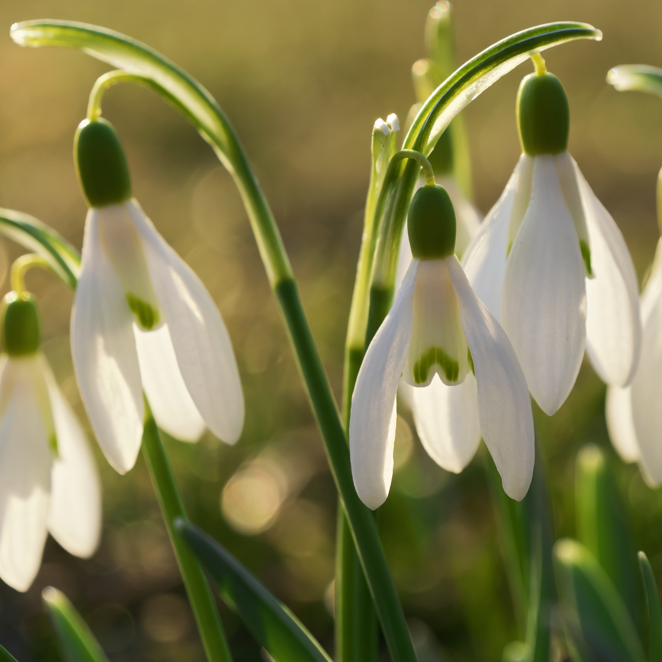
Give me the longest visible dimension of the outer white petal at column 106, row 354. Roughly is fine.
23 mm

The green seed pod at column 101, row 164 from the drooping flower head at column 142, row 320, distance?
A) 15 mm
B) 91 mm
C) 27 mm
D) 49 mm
A) 15 mm

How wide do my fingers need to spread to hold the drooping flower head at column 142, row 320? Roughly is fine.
13 mm

